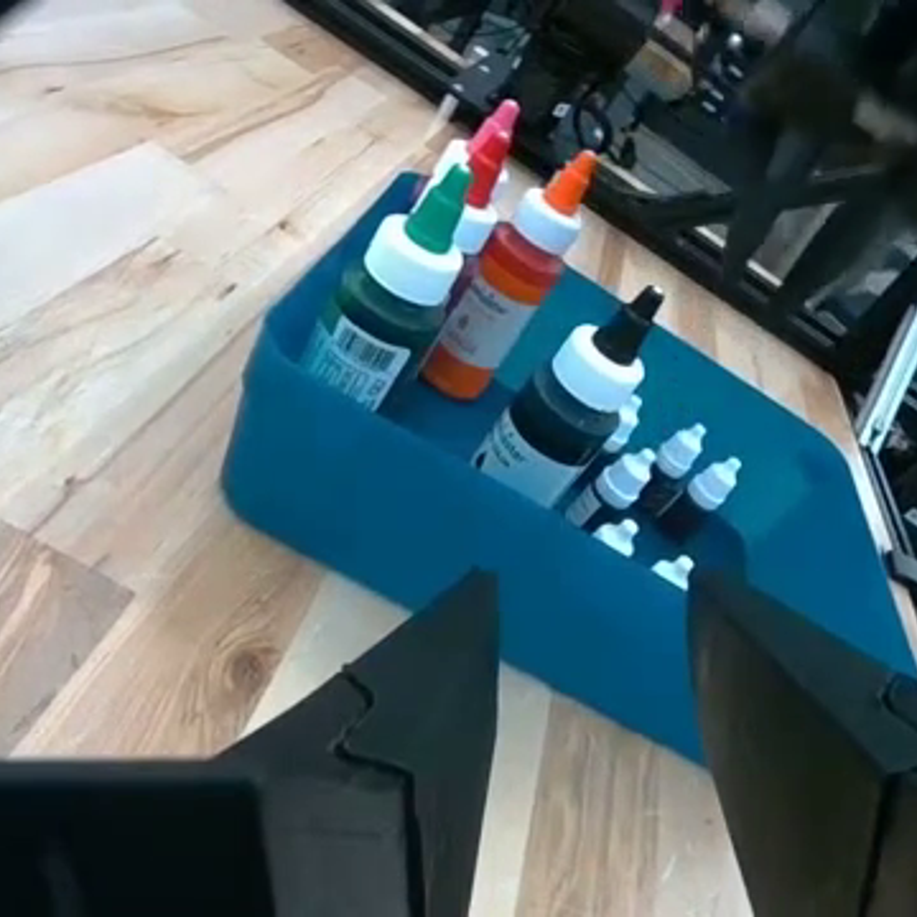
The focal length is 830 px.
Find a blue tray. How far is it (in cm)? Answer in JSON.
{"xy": [352, 482], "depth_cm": 24.7}
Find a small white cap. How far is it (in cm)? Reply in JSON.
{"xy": [413, 271], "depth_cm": 24.8}
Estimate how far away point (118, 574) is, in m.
0.233
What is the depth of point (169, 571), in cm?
24.3
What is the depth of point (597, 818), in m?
0.266
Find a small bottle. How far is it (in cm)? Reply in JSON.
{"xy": [681, 449], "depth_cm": 39.0}
